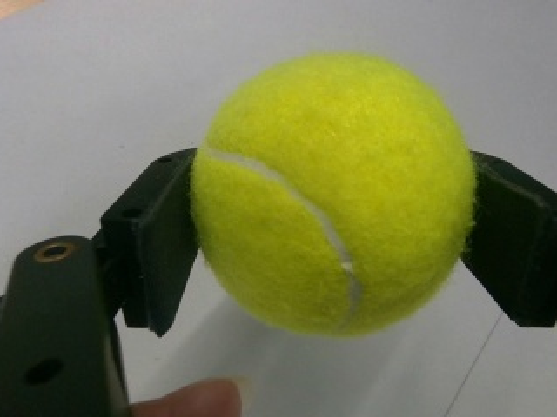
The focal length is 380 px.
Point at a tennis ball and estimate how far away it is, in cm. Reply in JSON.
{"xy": [333, 174], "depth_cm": 7.5}
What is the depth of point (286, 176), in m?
0.077
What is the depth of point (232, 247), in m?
0.086
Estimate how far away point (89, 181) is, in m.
0.174
